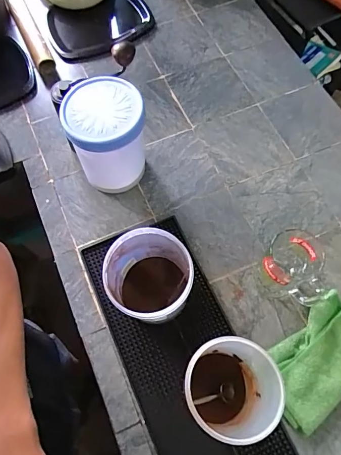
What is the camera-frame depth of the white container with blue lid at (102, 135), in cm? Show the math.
Opposite edges: (104, 75), (104, 192)
Actual size across the view: about 20.0 cm
Size in pixels = 192 - 75 = 117 px
Focal length: about 370 px
Distance from the camera = focal length * actual size / size in pixels = 370 * 20.0 / 117 = 63.2 cm
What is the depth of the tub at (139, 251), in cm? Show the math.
Opposite edges: (147, 227), (148, 323)
Actual size across the view: about 14.1 cm
Size in pixels = sqrt((148 - 147)^2 + (323 - 227)^2) = 96 px
Distance from the camera = focal length * actual size / size in pixels = 370 * 14.1 / 96 = 54.3 cm
